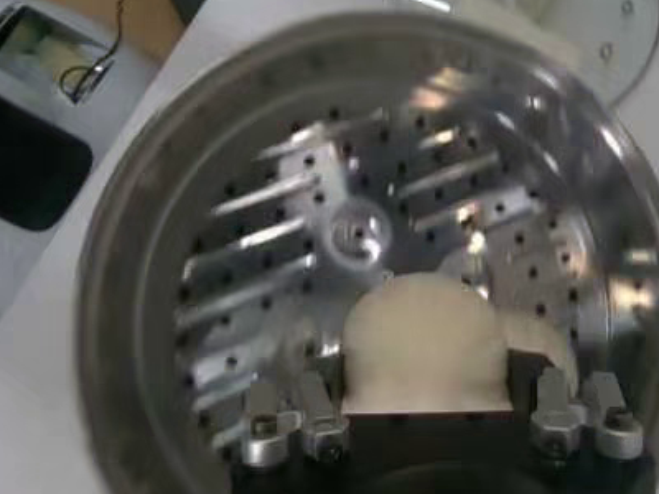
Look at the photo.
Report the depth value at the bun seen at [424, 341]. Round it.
22 centimetres
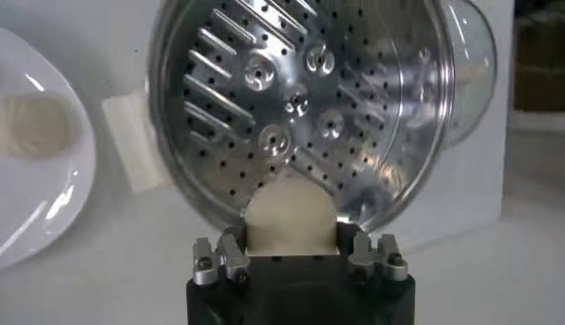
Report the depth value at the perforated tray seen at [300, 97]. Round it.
34 centimetres
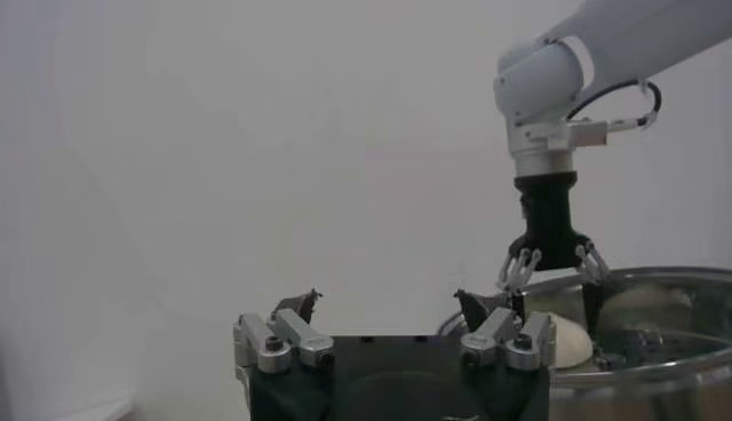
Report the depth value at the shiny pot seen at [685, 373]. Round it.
23 centimetres
